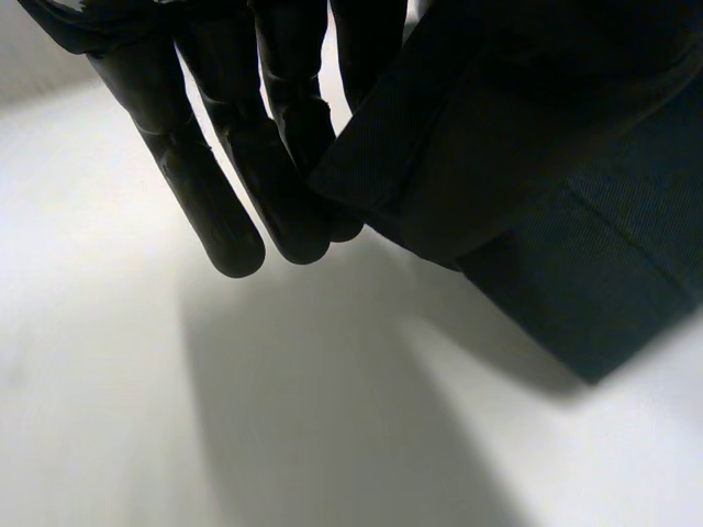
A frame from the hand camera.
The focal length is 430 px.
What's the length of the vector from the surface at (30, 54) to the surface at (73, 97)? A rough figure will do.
8 cm
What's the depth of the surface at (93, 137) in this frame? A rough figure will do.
40 cm
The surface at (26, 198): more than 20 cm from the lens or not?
yes
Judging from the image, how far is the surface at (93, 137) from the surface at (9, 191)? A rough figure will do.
9 cm
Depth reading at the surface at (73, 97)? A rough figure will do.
57 cm
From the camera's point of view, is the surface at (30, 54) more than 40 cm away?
yes
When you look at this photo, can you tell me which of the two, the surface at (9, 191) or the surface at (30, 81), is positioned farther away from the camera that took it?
the surface at (30, 81)
